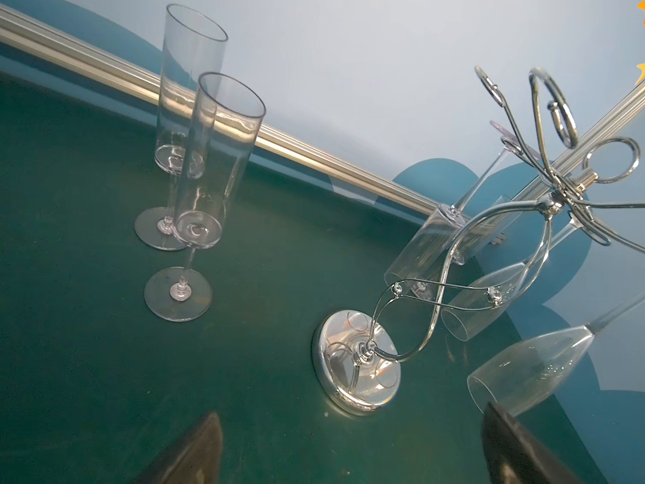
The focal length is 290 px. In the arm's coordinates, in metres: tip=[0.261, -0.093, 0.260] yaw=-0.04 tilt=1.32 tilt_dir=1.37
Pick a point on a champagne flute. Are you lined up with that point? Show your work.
Champagne flute: pixel (227, 118)
Going straight down, the gripper lands: below the image
Offset right in the image ≈ -0.085 m
Offset up in the image ≈ 0.170 m
Image right, in the arm's axes = (cos(yaw), sin(yaw)) = (cos(-0.04), sin(-0.04)) = (0.999, -0.040)
Image up, in the arm's axes = (-sin(yaw), cos(yaw)) = (0.040, 0.999)
Move = offset right · image right + offset up · image up = -0.085 · (0.999, -0.040) + 0.170 · (0.040, 0.999) = (-0.078, 0.173) m
Target = tip + move = (0.261, -0.093) + (-0.078, 0.173) = (0.183, 0.080) m
Length of the move = √((-0.078)² + 0.173²) = 0.190 m
Lined up (within 0.02 m)? 0.190 ≥ 0.02, so no
